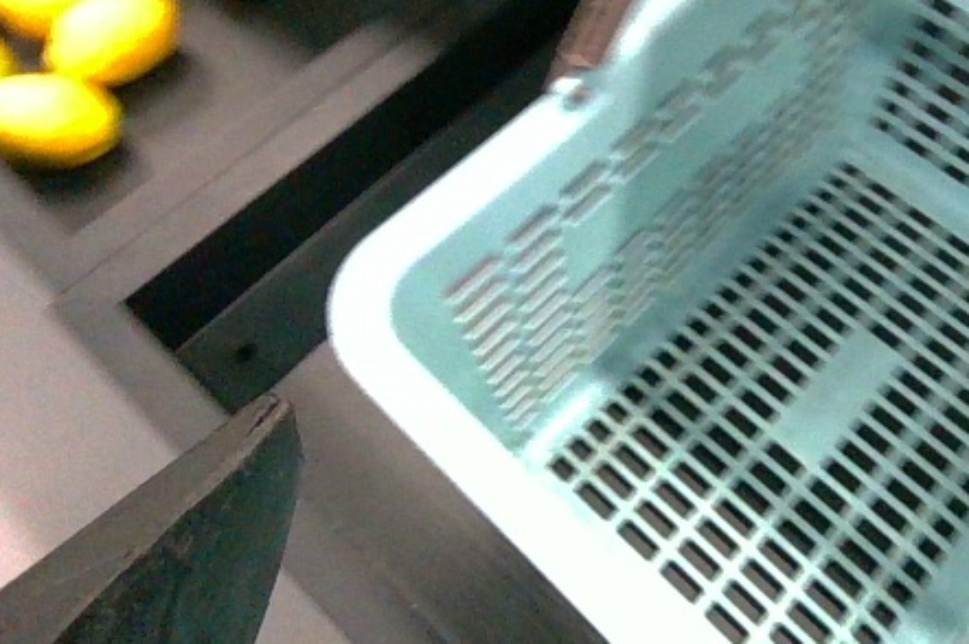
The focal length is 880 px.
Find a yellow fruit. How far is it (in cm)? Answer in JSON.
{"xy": [38, 119], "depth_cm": 48.4}
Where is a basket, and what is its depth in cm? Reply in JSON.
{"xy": [731, 323], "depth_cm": 45.8}
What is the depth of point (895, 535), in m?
0.400
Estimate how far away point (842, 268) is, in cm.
47.7
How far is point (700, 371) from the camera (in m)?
0.443
